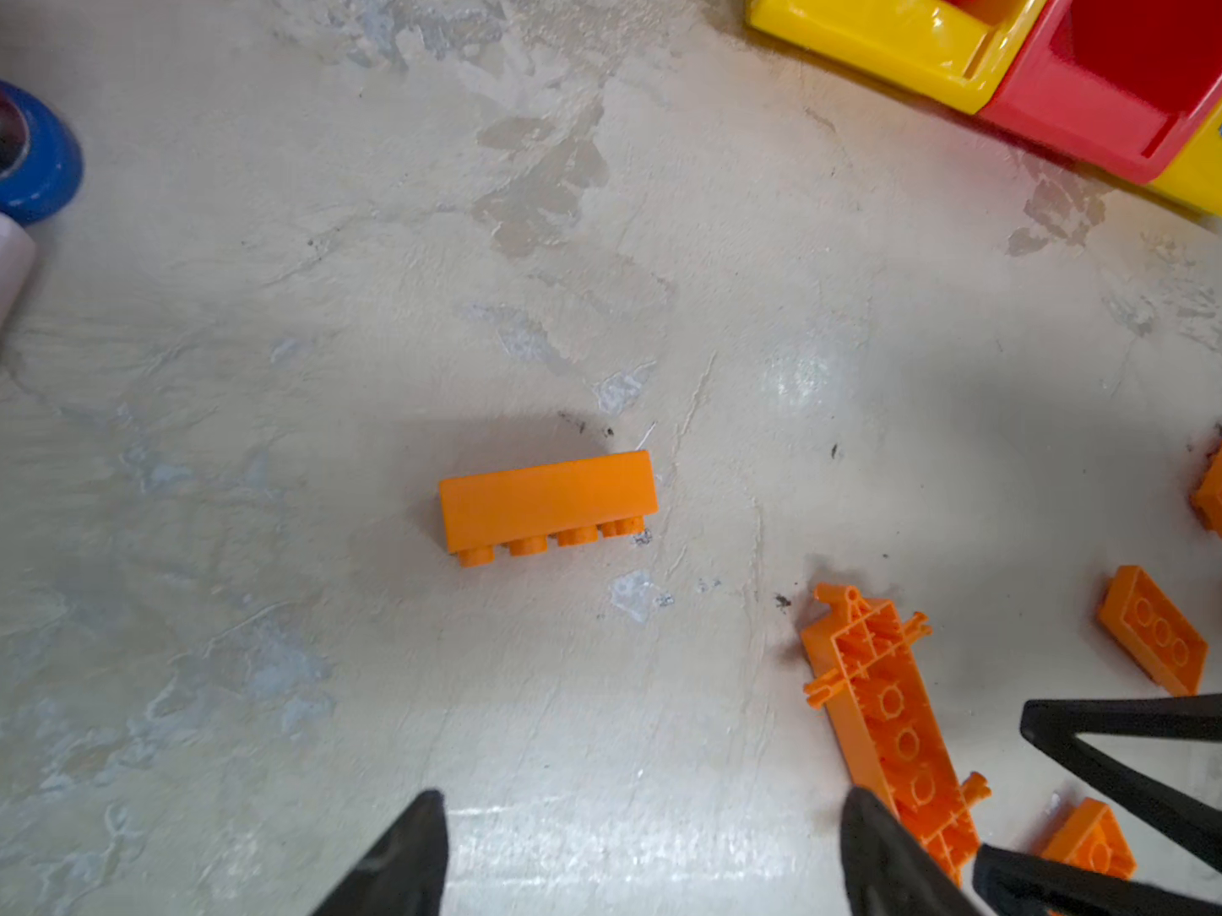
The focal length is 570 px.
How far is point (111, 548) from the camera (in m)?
0.153
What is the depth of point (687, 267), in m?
0.228
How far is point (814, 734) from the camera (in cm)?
22.1
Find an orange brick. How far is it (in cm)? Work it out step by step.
Pixel: (548, 506)
Opposite edges: (443, 525), (656, 493)
Apparent span = sqrt((656 - 443)^2 + (525 - 493)^2) = 215 px
Physical span ≈ 6.2 cm
Distance from the camera = focal length * physical span / apparent span = 570 * 6.2 / 215 = 16.4 cm
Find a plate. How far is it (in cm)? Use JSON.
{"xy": [888, 726], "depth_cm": 21.0}
